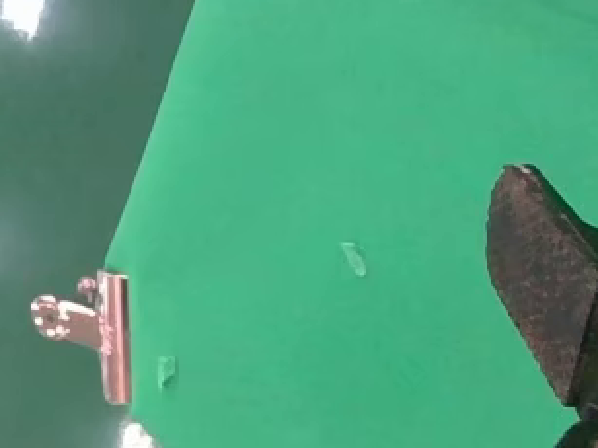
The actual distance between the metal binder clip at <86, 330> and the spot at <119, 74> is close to 0.146 meters.
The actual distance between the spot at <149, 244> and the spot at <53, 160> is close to 0.074 meters.
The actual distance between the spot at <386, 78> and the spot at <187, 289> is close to 0.151 meters.
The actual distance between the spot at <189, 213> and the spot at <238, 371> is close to 0.078 meters.
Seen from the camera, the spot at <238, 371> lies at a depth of 0.407 meters.
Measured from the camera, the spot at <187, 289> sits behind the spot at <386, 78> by 0.092 meters.
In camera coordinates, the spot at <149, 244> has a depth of 0.415 meters.
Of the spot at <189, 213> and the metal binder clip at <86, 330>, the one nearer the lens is the spot at <189, 213>.
